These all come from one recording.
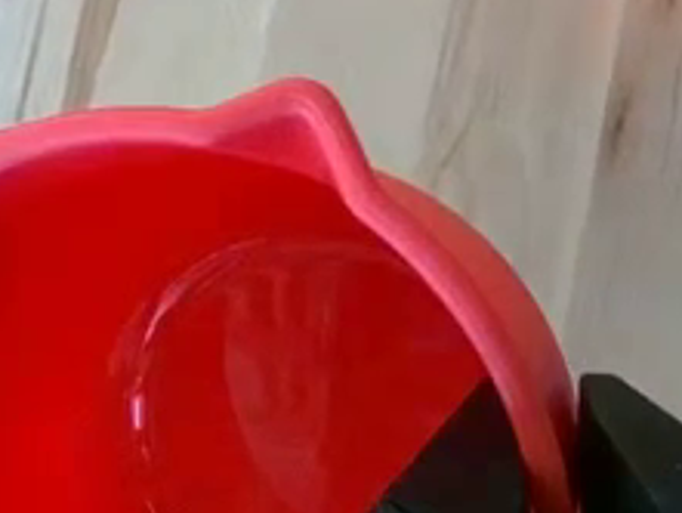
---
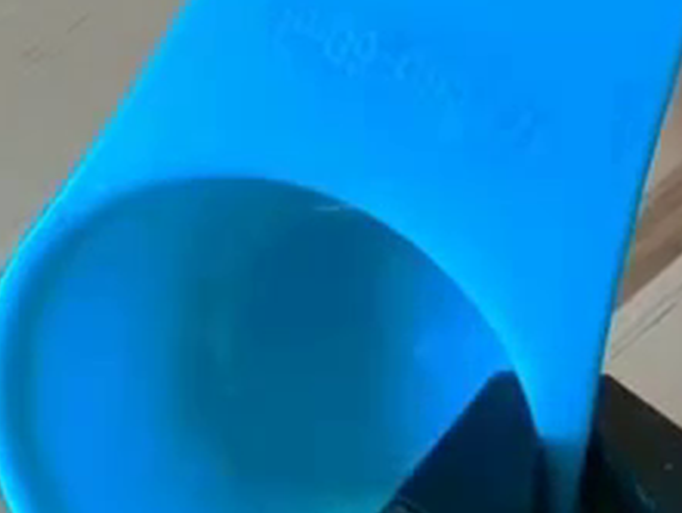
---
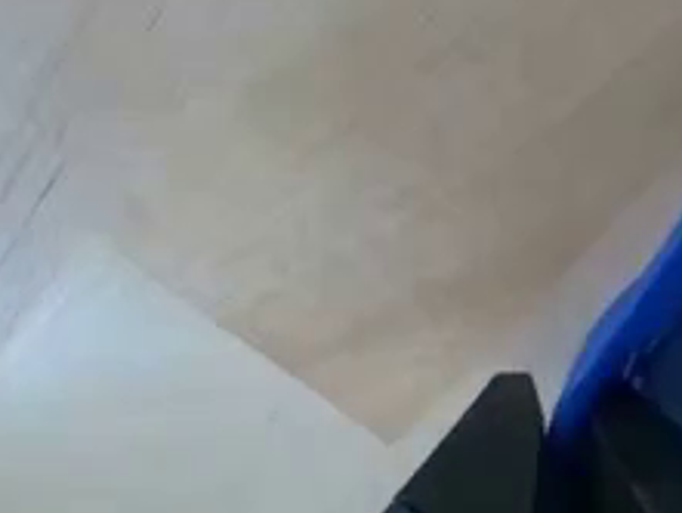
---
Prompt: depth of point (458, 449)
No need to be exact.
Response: roughly 8 cm

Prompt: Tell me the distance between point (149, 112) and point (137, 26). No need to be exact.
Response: roughly 1 cm

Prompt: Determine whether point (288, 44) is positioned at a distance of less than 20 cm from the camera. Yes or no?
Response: yes

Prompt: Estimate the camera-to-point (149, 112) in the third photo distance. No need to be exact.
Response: roughly 11 cm

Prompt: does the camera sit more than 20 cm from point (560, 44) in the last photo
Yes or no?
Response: no

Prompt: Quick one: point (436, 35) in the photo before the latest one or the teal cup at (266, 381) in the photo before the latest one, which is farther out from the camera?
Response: the teal cup at (266, 381) in the photo before the latest one

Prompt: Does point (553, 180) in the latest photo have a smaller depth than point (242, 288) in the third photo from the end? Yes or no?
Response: yes

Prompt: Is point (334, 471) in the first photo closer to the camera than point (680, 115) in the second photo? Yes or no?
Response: yes

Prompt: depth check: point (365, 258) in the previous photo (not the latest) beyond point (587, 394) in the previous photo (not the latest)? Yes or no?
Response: yes

